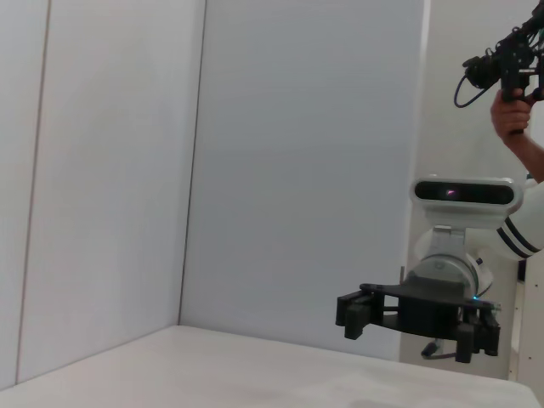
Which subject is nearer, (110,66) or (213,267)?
(110,66)

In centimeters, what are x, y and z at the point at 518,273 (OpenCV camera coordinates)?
(83.8, 22.3, 173.6)

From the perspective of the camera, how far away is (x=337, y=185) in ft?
2.891

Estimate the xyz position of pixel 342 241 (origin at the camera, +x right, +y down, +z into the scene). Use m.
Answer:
(0.129, 0.061, 0.878)

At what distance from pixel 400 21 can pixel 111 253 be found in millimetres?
581

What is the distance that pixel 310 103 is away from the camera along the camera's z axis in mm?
899

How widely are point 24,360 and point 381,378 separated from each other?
1.550ft

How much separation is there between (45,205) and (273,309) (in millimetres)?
446

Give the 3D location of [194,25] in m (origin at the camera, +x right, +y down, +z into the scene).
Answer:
(-0.129, -0.323, 0.932)

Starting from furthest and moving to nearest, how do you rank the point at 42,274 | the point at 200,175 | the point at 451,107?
1. the point at 451,107
2. the point at 200,175
3. the point at 42,274

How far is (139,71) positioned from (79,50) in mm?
138

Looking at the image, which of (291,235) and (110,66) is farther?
(291,235)

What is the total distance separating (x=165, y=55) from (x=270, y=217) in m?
0.325

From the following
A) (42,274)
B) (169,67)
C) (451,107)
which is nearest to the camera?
(42,274)

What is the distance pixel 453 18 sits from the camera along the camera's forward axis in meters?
1.602

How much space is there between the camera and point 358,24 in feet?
2.851

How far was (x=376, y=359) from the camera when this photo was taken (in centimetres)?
84.6

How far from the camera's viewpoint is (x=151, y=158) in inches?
32.81

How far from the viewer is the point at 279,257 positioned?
3.003ft

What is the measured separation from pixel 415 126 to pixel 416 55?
0.368ft

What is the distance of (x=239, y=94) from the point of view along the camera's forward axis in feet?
3.108

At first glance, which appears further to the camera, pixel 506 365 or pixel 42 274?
pixel 506 365

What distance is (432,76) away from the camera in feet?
5.322
